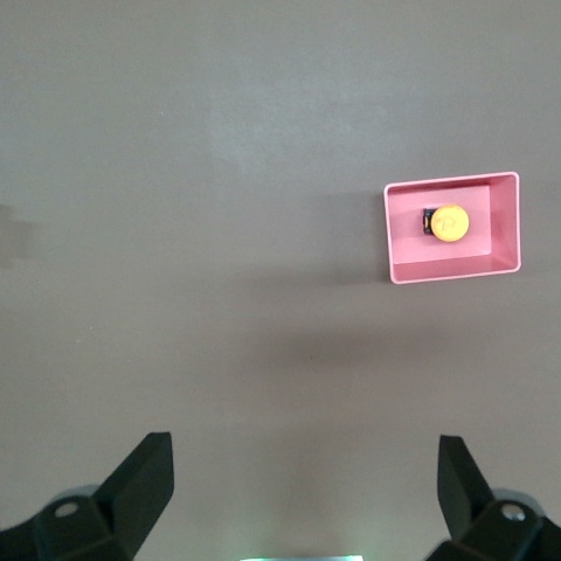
Query: distance left right from fingers to the yellow button? Answer in a sentence.
Result: Relative to the jaws, the side-to-side position of the yellow button is 5.0 inches to the right.
Query: The yellow button - up or down from the gripper's centerline in the wrist image? Answer in a sentence.
Result: The gripper, to aim squarely at the yellow button, must move in the image up.
Query: Robot self-check: advance 20 inches in gripper direction; still short of the yellow button? Return a boolean.
Result: False
